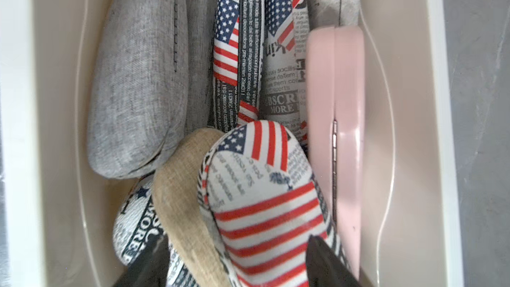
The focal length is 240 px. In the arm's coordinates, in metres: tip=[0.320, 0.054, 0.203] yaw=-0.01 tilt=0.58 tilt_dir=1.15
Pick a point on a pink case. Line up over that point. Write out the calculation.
Pink case: at (345, 124)
Going straight down, the gripper lands at: (238, 238)
Error right in the picture ~ 0.061 m
Error up in the picture ~ 0.045 m
Picture right, in the arm's axes = (cos(yaw), sin(yaw)) = (cos(-0.01), sin(-0.01)) = (1.000, -0.010)
Picture up, in the arm's axes = (-sin(yaw), cos(yaw)) = (0.010, 1.000)
Move = error right * picture right + error up * picture up = 0.061 * (1.000, -0.010) + 0.045 * (0.010, 1.000) = (0.061, 0.044) m
Goal = tip + move = (0.320, 0.054) + (0.061, 0.044) = (0.381, 0.098) m
Distance to move = sqrt(0.061**2 + 0.044**2) = 0.075 m
Lined up to begin with (within 0.02 m)? 0.075 >= 0.02, so no
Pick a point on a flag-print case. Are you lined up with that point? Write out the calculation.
Flag-print case: at (263, 220)
Going straight down, the gripper lands at: (238, 238)
Error right in the picture ~ 0.011 m
Error up in the picture ~ 0.006 m
Picture right, in the arm's axes = (cos(yaw), sin(yaw)) = (cos(-0.01), sin(-0.01)) = (1.000, -0.010)
Picture up, in the arm's axes = (-sin(yaw), cos(yaw)) = (0.010, 1.000)
Move = error right * picture right + error up * picture up = 0.011 * (1.000, -0.010) + 0.006 * (0.010, 1.000) = (0.011, 0.006) m
Goal = tip + move = (0.320, 0.054) + (0.011, 0.006) = (0.331, 0.060) m
Distance to move = sqrt(0.011**2 + 0.006**2) = 0.013 m
Lined up (within 0.02 m)? 0.013 < 0.02, so yes
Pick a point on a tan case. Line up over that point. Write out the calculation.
Tan case: at (184, 191)
Going straight down, the gripper lands at: (238, 238)
Error right in the picture ~ -0.022 m
Error up in the picture ~ 0.014 m
Picture right, in the arm's axes = (cos(yaw), sin(yaw)) = (cos(-0.01), sin(-0.01)) = (1.000, -0.010)
Picture up, in the arm's axes = (-sin(yaw), cos(yaw)) = (0.010, 1.000)
Move = error right * picture right + error up * picture up = -0.022 * (1.000, -0.010) + 0.014 * (0.010, 1.000) = (-0.022, 0.014) m
Goal = tip + move = (0.320, 0.054) + (-0.022, 0.014) = (0.298, 0.068) m
Distance to move = sqrt((-0.022)**2 + 0.014**2) = 0.026 m
Lined up to begin with (within 0.02 m)? 0.026 >= 0.02, so no
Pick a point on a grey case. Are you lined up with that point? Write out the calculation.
Grey case: at (141, 61)
Going straight down, the gripper lands at: (238, 238)
Error right in the picture ~ -0.045 m
Error up in the picture ~ 0.074 m
Picture right, in the arm's axes = (cos(yaw), sin(yaw)) = (cos(-0.01), sin(-0.01)) = (1.000, -0.010)
Picture up, in the arm's axes = (-sin(yaw), cos(yaw)) = (0.010, 1.000)
Move = error right * picture right + error up * picture up = -0.045 * (1.000, -0.010) + 0.074 * (0.010, 1.000) = (-0.044, 0.074) m
Goal = tip + move = (0.320, 0.054) + (-0.044, 0.074) = (0.276, 0.128) m
Distance to move = sqrt((-0.044)**2 + 0.074**2) = 0.086 m
Lined up (within 0.02 m)? 0.086 >= 0.02, so no
